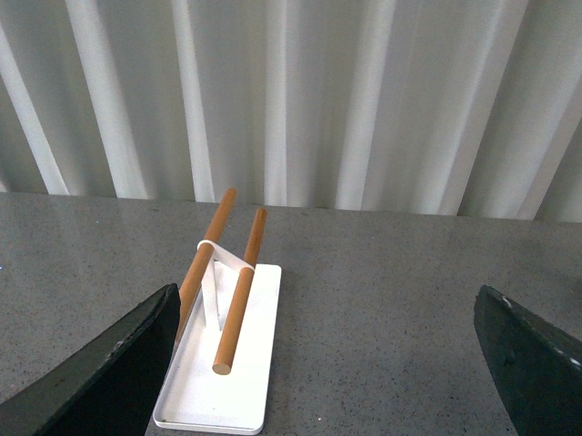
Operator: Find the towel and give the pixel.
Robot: not in this picture
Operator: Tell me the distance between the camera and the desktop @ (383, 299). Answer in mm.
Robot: 508 mm
